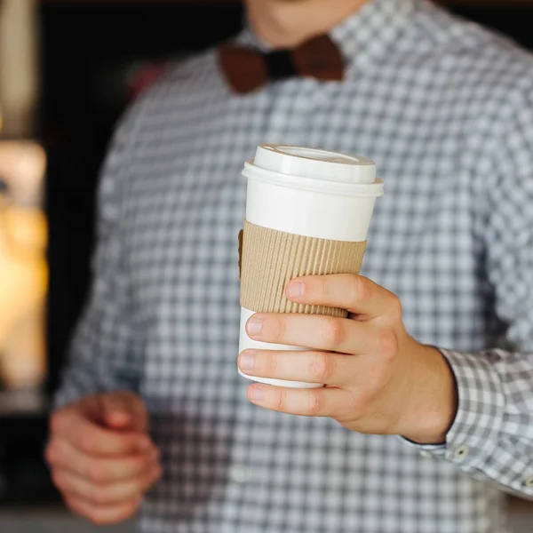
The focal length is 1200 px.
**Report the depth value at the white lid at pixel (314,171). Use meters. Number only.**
0.758

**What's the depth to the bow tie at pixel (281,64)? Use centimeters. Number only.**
117.6

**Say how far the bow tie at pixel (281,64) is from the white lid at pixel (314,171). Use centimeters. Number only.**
44.0

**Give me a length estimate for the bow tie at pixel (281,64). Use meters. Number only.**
0.118

